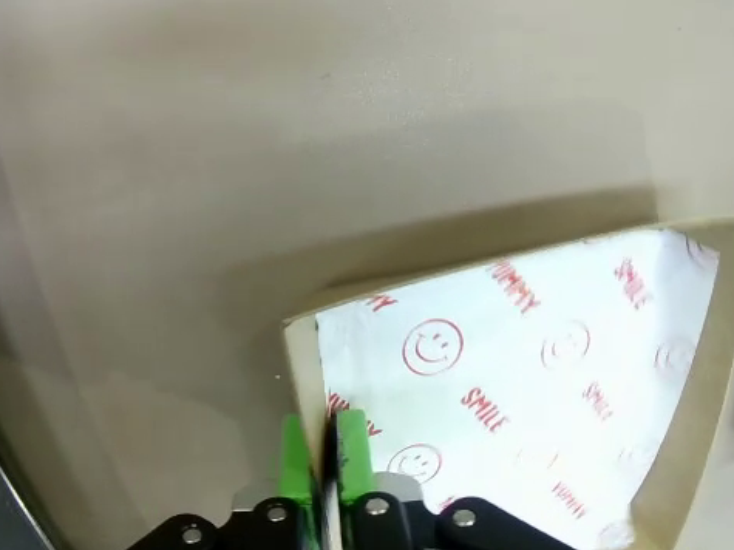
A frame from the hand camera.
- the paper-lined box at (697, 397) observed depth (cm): 17.1
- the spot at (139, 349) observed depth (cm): 14.6
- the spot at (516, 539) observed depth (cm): 8.9
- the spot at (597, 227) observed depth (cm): 16.1
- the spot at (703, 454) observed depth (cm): 17.0
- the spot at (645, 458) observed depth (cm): 19.0
